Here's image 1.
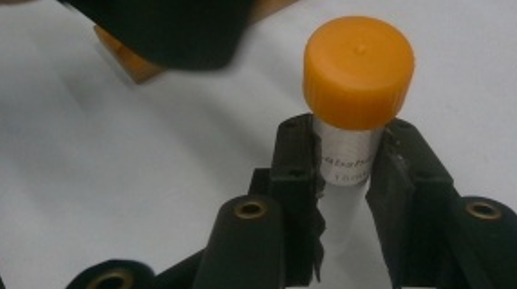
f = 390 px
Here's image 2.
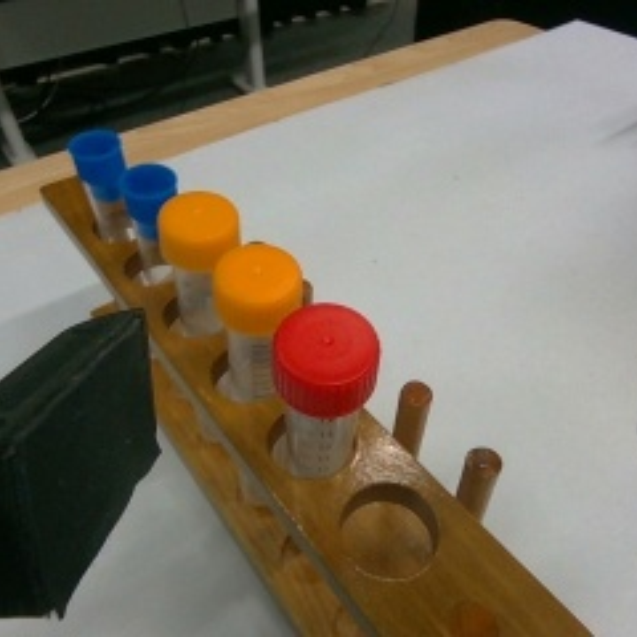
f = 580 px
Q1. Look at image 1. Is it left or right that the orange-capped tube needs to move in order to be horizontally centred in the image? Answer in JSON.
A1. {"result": "left"}

